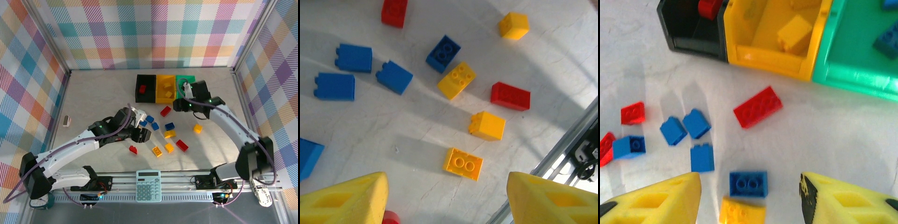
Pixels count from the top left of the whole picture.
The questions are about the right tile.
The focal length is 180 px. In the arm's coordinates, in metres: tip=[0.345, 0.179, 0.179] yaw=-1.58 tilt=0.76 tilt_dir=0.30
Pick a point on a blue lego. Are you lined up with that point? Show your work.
Blue lego: at (749, 184)
Where the gripper would land, going straight down: (784, 167)
Error right in the image: about -0.044 m
Error up in the image: about -0.019 m
Image right, in the arm's axes = (cos(yaw), sin(yaw)) = (cos(-1.58), sin(-1.58)) = (-0.009, -1.000)
Image up, in the arm's axes = (-sin(yaw), cos(yaw)) = (1.000, -0.009)
Move = error right * image right + error up * image up = -0.044 * (-0.009, -1.000) + (-0.019) * (1.000, -0.009) = (-0.019, 0.044) m
Goal = tip + move = (0.345, 0.179) + (-0.019, 0.044) = (0.326, 0.223) m
Distance to move = sqrt((-0.019)^2 + 0.044^2) = 0.048 m
Lined up (within 0.02 m)? 0.048 >= 0.02, so no
